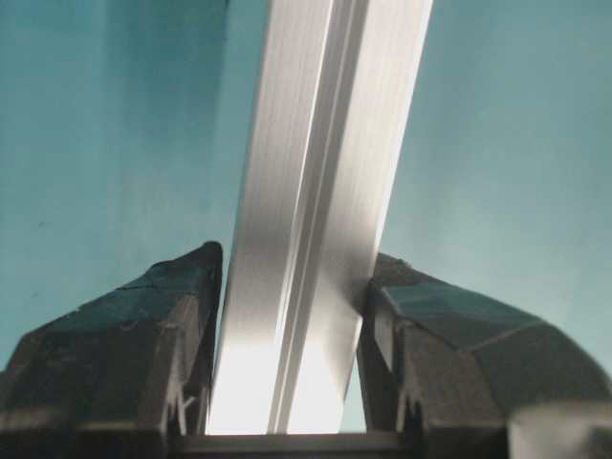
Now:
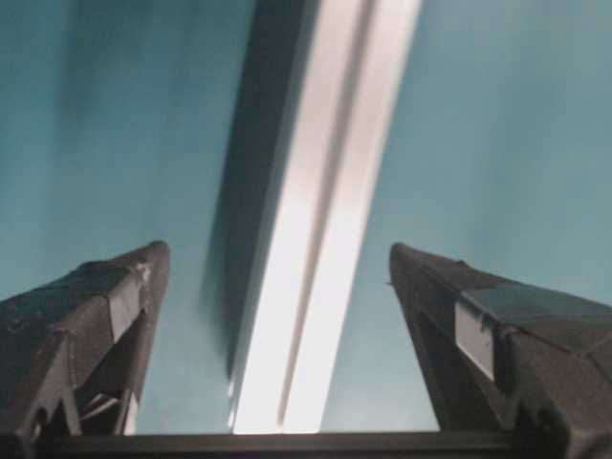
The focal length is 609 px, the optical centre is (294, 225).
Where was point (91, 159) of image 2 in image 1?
[92, 71]
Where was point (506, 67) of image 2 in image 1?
out of view
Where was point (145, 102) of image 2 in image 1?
[137, 15]
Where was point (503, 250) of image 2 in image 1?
[477, 141]
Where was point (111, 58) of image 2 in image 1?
out of view
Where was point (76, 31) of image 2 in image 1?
out of view
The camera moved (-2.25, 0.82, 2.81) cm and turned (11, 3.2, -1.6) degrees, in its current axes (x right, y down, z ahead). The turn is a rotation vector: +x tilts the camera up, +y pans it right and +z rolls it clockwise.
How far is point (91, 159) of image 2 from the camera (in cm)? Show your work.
In image 1: (92, 71)
Lens distortion: small
Without the rotation = (92, 71) rotated by (-11, -3.2, 1.6) degrees = (63, 183)
Parallax in x = 63 - 91 = -28 px
Pixels from centre = 63 - 294 = -231 px
Depth = (focal length * move right - pixels from centre * move ahead) / parallax = (609 * (-2.25) - (-231) * 2.81) / (-28) = (-1370.25 - (-649.11)) / (-28) = -721.14 / (-28) = 25.8 cm
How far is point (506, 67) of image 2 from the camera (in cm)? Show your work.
In image 1: out of view, so can't triangulate
Depth by eye ≈ 26.9 cm
